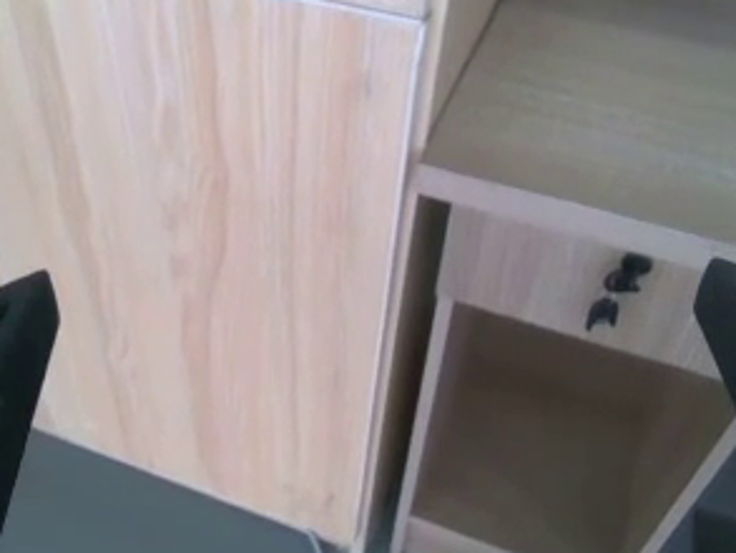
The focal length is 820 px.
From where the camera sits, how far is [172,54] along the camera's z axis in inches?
25.98

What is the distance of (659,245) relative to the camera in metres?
0.619

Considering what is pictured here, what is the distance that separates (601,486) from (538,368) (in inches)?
7.93

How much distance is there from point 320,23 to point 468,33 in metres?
0.153

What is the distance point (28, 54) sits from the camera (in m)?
0.715

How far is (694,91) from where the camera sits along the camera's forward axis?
72.3 cm

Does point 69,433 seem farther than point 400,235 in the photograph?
Yes

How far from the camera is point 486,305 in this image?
72.9 cm

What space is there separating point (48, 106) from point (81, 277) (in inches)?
9.33

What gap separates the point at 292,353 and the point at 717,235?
435 mm

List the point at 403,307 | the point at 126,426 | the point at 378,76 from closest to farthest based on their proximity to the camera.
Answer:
the point at 378,76 → the point at 403,307 → the point at 126,426

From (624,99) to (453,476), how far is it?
61.0cm

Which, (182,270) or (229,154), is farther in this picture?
(182,270)

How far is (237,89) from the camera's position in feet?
2.171

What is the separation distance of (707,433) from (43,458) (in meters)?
0.965

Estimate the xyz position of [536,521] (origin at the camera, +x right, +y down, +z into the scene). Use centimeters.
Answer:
(22.4, 33.1, 110.5)

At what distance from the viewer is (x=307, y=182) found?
0.701 m

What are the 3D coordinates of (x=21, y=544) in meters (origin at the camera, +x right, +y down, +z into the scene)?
(-0.517, 0.402, 1.165)

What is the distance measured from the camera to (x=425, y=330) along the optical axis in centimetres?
90.6

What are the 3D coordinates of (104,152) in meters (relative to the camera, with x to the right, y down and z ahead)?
(-0.248, -0.115, 0.765)

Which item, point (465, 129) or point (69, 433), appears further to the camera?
point (69, 433)

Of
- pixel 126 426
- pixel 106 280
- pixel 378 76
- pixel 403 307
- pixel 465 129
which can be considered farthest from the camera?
pixel 126 426

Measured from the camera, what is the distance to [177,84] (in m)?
0.680
